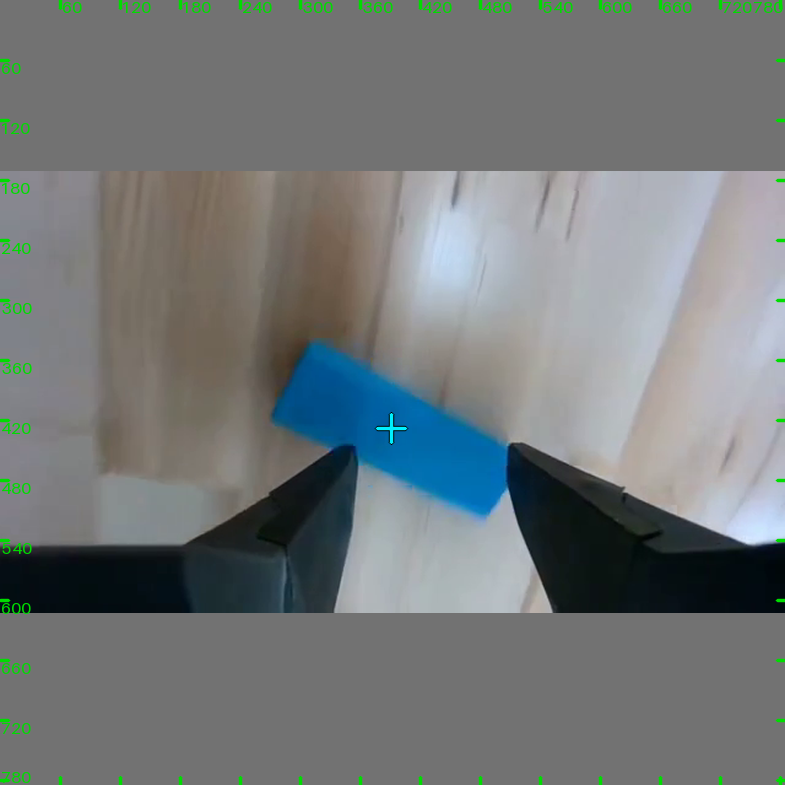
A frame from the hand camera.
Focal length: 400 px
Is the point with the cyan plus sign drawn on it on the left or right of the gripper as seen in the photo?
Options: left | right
left
